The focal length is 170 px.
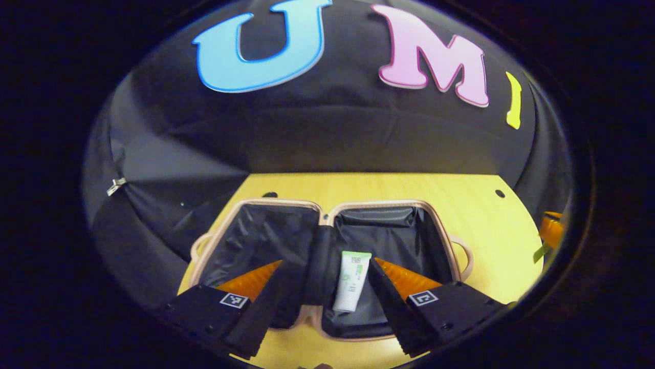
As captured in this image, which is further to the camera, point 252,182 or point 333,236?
point 252,182

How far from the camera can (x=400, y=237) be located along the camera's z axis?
32.6 cm

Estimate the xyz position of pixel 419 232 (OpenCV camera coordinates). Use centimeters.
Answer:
(20.0, 11.4, 32.6)

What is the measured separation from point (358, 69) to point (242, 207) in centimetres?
44.6

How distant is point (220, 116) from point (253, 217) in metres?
0.304

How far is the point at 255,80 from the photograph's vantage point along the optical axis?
25.2 centimetres

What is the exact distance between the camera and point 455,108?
0.962ft

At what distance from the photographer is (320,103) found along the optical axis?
1.041ft

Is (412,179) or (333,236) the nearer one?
(333,236)

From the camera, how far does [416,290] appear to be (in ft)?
0.257

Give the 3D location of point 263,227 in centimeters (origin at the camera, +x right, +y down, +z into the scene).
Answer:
(-15.1, 10.0, 34.0)

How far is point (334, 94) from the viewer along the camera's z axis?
0.985 ft

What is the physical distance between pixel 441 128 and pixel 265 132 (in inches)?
18.35

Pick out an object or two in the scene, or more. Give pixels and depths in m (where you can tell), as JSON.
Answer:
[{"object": "wooden table", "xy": [491, 236]}, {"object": "suitcase handle", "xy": [470, 259]}, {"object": "pink-rimmed suitcase", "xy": [382, 236], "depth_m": 0.333}]

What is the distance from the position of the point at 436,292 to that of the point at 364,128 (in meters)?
0.384

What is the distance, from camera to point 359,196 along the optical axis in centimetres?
45.4

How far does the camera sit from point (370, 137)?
1.274 ft
